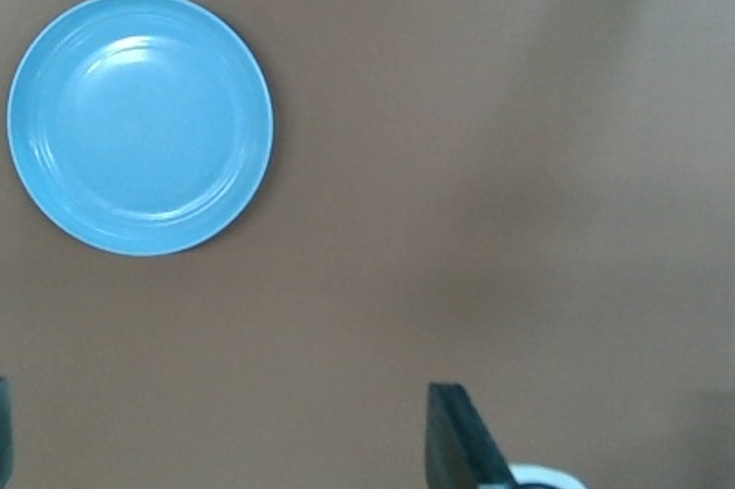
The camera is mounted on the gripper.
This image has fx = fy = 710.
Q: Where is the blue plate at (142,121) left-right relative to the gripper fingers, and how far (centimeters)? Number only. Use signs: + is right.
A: -8.6
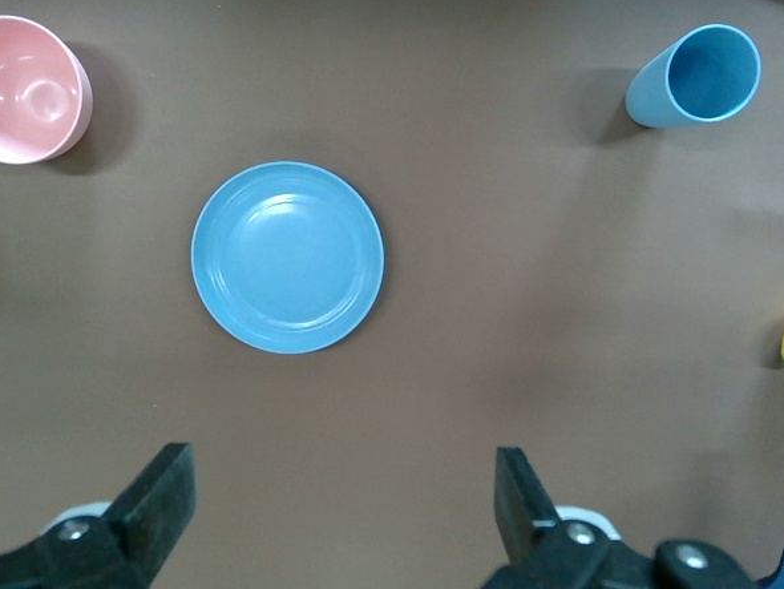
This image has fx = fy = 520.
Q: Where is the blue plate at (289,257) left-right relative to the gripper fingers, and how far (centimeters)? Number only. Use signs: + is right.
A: -8.6
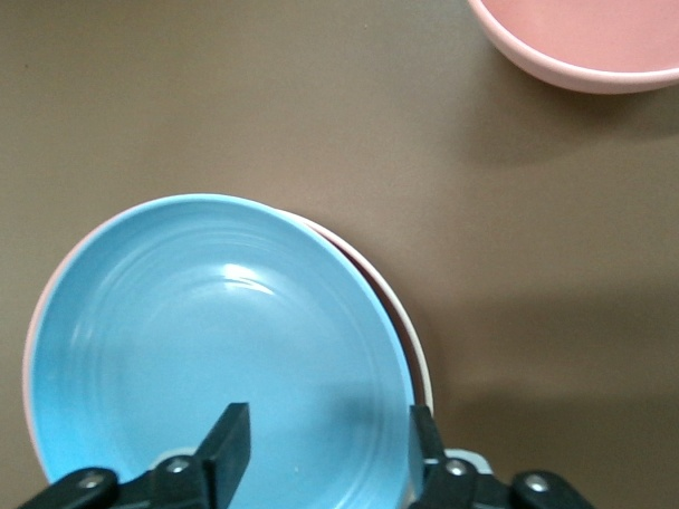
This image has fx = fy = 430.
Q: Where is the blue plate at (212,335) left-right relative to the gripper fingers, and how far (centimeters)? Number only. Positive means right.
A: -6.6
